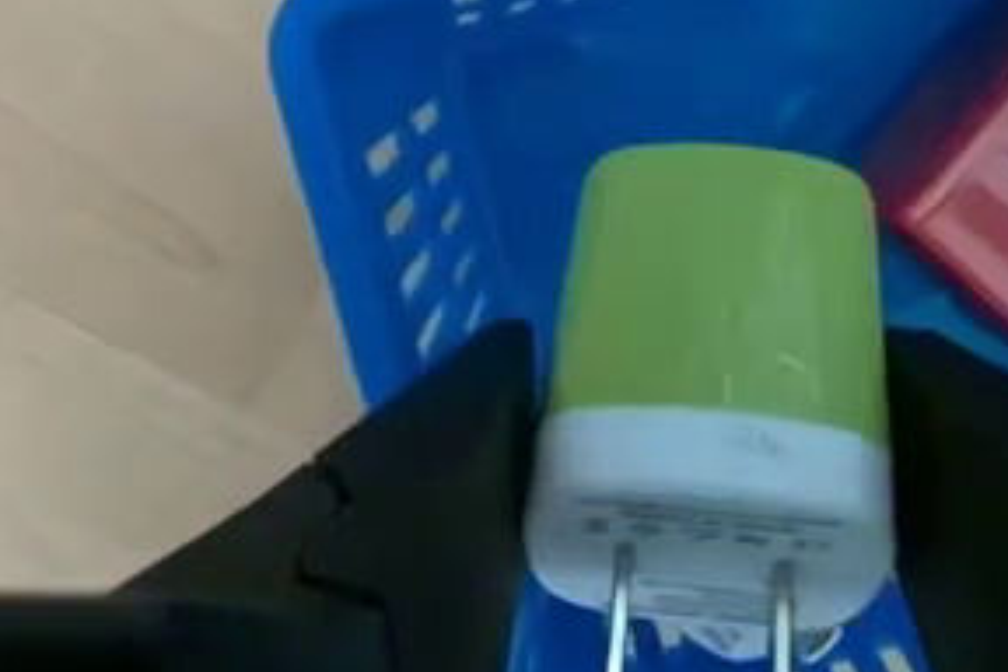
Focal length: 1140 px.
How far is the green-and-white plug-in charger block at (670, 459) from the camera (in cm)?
8.4
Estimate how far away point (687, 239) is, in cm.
9.1
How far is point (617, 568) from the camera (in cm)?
8.6
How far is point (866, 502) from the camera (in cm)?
8.2
